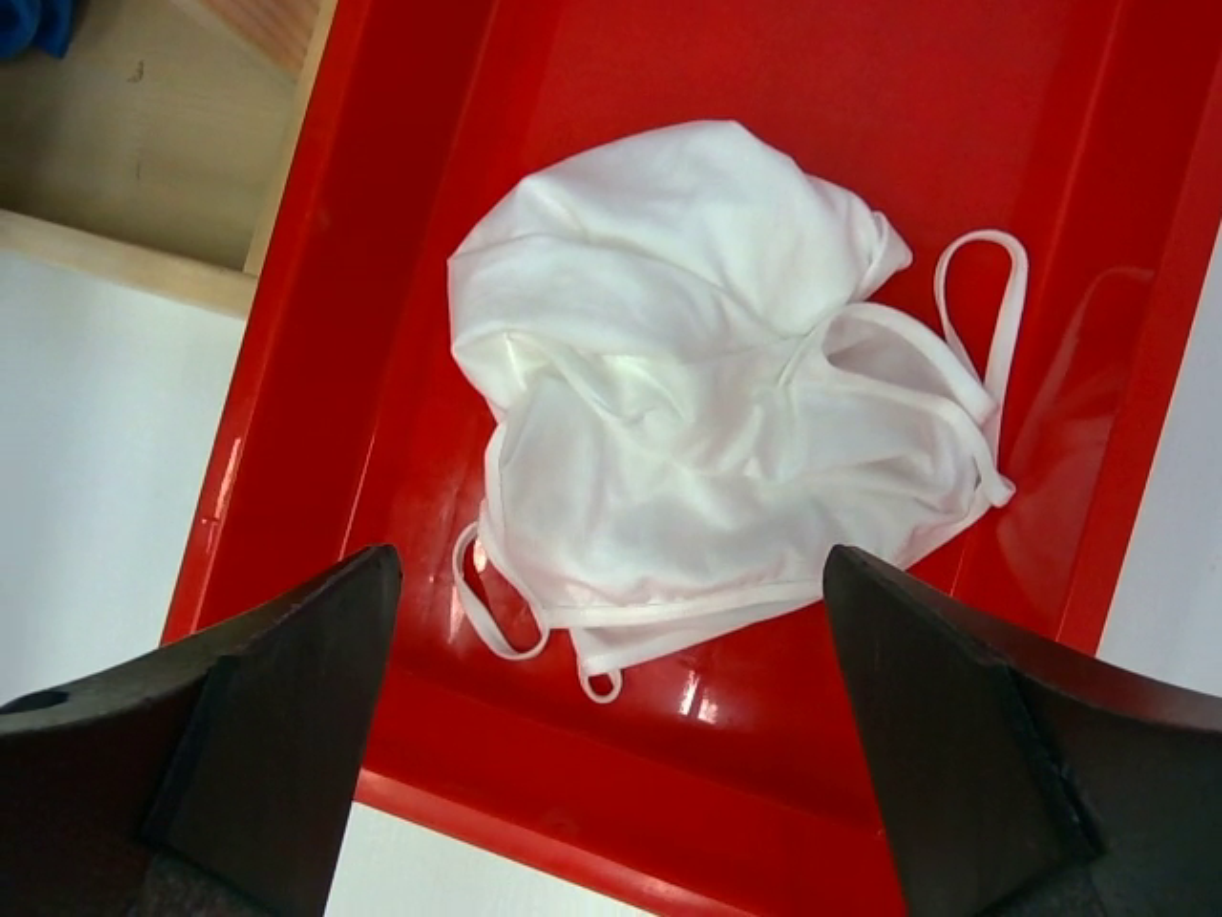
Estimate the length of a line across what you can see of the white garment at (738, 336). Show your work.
True size ≈ 18.7 cm
Endpoints: (735, 124), (744, 624)
Apparent size = √((744 − 735)² + (624 − 124)²) = 500 px
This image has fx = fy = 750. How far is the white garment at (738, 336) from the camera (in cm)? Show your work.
Distance = focal length × true size ÷ apparent size = 750 × 18.7 ÷ 500 = 28.1 cm
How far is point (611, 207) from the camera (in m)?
0.273
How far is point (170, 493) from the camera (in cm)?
35.2
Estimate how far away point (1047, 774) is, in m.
0.074
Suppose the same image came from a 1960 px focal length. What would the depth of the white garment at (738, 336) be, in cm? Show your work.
Distance = focal length × true size ÷ apparent size = 1960 × 18.7 ÷ 500 = 73.3 cm
